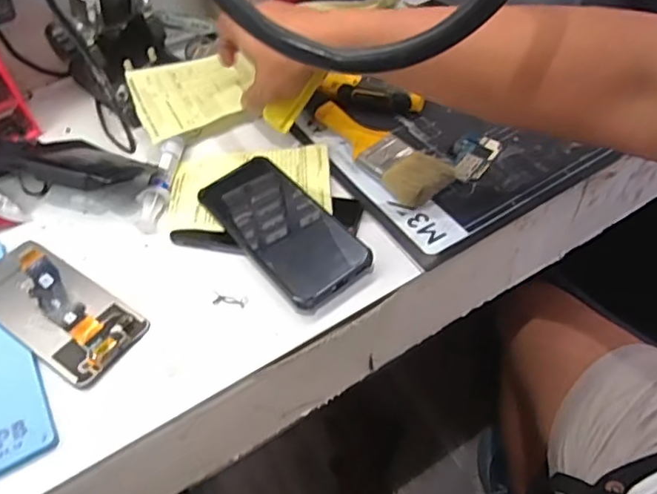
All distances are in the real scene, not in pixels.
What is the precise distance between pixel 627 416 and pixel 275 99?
0.465 metres

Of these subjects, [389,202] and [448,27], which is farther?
[389,202]

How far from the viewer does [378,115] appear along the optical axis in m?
0.596

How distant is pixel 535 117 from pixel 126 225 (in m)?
0.365

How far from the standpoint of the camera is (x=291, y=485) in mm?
1067

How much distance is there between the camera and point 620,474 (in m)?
0.520

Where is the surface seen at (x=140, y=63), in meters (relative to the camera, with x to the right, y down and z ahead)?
(-0.211, -0.205, 0.647)

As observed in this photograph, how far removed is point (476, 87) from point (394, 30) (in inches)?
3.57

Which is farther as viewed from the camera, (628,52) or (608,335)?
(608,335)

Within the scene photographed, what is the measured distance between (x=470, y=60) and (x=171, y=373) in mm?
321

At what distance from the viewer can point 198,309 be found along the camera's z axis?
46.6cm

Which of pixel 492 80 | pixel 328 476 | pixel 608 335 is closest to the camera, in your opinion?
pixel 492 80

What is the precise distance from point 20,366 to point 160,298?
0.372 feet

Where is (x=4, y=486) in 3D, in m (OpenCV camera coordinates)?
(-0.218, 0.161, 0.385)

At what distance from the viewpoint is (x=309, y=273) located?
0.951 meters

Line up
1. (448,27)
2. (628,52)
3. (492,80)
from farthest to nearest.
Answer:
(492,80)
(628,52)
(448,27)

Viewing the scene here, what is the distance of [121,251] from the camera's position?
0.516 metres

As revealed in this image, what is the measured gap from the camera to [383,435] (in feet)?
3.730

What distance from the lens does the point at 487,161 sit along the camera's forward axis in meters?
0.541

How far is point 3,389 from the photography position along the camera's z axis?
426 mm

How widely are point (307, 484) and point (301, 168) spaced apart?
0.742 m

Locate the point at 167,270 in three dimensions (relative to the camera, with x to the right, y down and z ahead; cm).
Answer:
(-13.9, 2.0, 49.7)

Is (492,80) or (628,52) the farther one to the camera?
(492,80)
